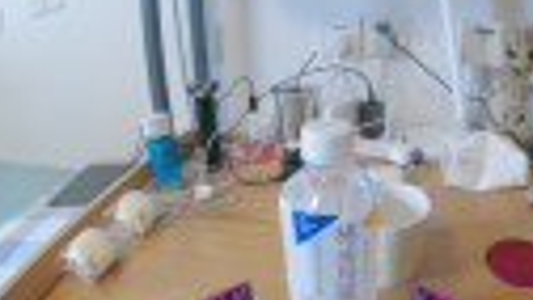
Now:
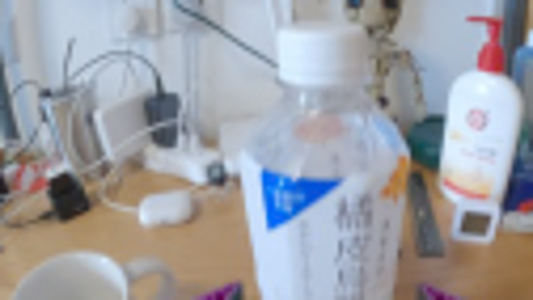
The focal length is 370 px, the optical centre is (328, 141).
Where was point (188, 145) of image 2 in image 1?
[393, 137]
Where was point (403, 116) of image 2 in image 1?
[530, 129]
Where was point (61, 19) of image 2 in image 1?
[273, 34]
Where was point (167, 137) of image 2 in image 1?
[375, 131]
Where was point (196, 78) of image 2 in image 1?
[387, 92]
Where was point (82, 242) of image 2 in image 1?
hidden
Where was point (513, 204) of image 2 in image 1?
out of view
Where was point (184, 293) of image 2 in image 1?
[413, 221]
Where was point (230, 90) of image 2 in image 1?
[410, 104]
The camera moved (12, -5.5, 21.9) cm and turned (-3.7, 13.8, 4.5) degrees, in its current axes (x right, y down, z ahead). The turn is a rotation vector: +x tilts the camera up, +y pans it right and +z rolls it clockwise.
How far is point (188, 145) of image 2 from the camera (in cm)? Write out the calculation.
In image 1: (393, 137)
Lens distortion: too large to triangulate
Estimated depth ≈ 42.7 cm
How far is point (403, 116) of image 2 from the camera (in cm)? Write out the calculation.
In image 1: (530, 129)
Lens distortion: too large to triangulate
Estimated depth ≈ 53.4 cm
